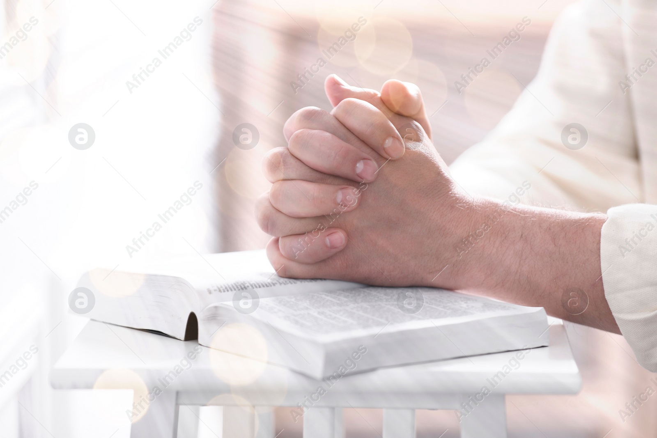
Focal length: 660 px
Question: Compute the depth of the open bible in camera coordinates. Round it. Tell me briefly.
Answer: About 13 inches.

